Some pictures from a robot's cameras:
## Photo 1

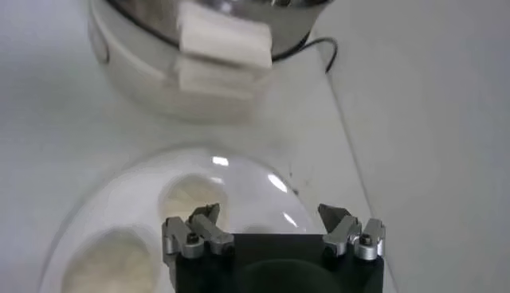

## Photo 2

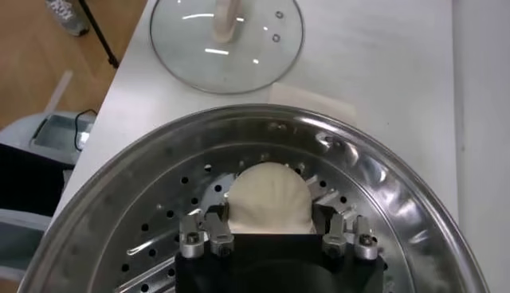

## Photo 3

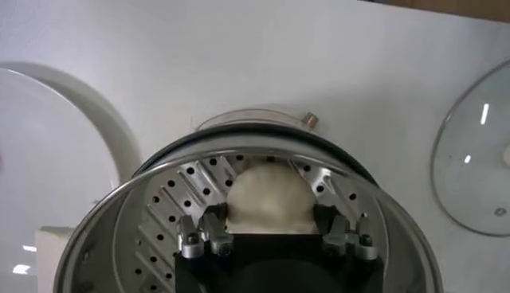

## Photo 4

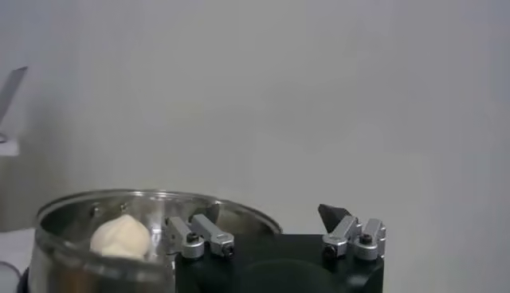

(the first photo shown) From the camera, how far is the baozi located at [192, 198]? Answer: about 33.9 cm
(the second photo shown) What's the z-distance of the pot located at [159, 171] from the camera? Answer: about 23.8 cm
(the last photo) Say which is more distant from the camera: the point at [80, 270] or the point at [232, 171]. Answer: the point at [232, 171]
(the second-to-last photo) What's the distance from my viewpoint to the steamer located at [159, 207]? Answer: about 25.3 cm
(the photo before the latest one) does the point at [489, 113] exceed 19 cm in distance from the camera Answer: yep
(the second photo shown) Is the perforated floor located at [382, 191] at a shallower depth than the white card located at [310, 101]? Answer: yep
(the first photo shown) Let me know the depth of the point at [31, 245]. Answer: about 26.8 cm
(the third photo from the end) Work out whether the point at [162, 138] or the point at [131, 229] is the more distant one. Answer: the point at [131, 229]
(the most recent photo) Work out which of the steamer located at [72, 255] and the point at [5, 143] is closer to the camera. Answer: the steamer located at [72, 255]
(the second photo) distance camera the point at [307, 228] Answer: about 22.5 cm
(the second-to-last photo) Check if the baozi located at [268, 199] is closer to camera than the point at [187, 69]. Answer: yep
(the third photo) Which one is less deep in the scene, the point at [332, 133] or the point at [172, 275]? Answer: the point at [172, 275]
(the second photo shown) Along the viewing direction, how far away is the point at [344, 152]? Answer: about 22.8 cm
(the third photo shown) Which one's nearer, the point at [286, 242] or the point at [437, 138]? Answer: the point at [286, 242]
